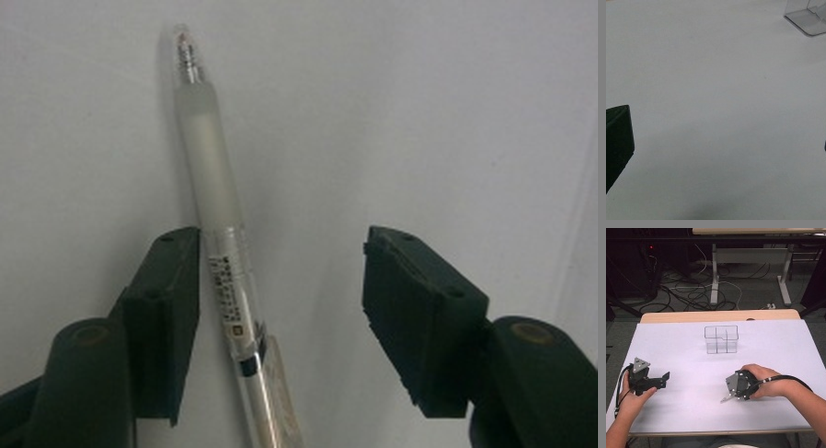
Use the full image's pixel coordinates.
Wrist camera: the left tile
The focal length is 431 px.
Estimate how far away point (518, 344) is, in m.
0.06
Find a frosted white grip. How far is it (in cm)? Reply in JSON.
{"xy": [211, 162], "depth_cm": 11.6}
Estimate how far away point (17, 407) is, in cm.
6.1
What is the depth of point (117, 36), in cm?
11.3
